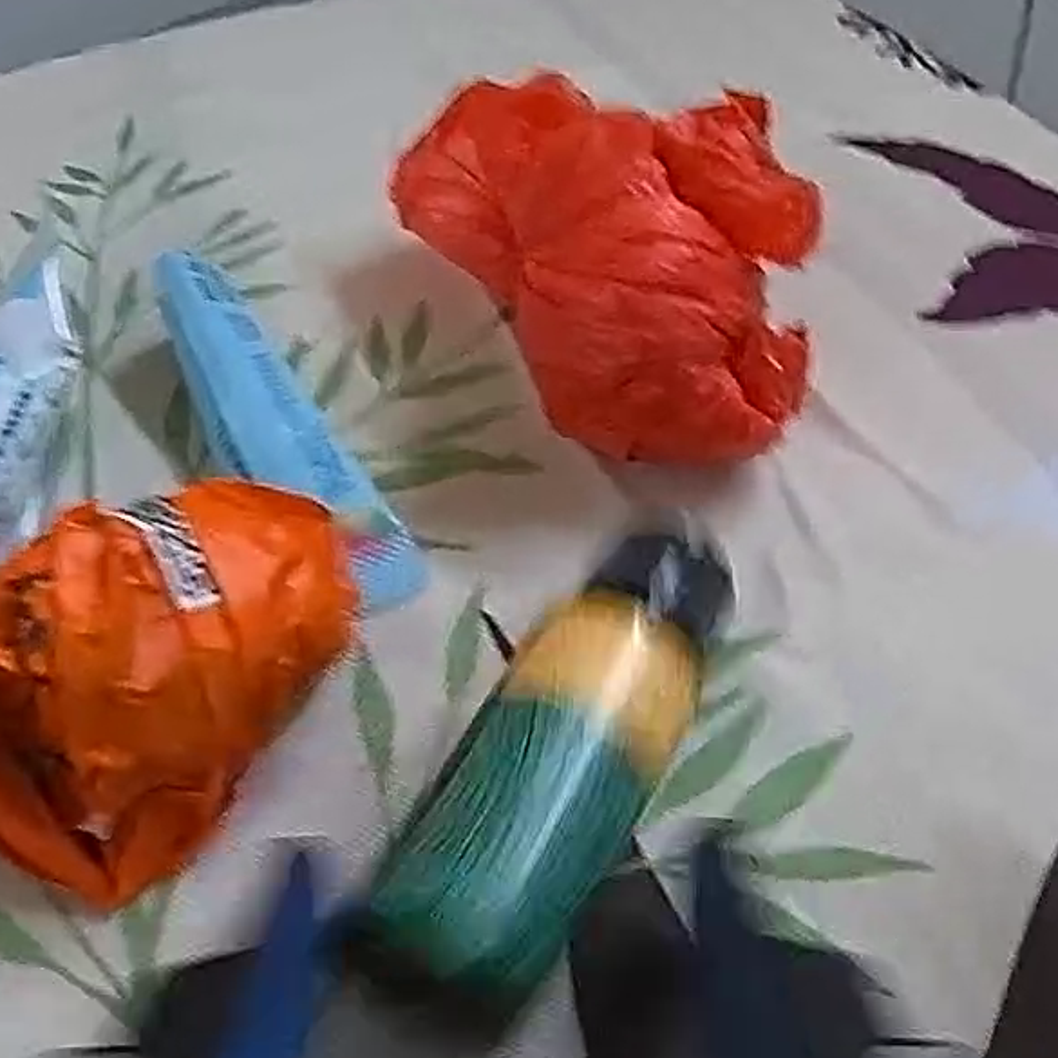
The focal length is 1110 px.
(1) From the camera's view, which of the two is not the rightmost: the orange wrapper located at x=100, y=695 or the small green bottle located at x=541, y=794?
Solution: The orange wrapper.
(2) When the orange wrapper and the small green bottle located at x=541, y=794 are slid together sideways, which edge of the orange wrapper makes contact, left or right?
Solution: Right.
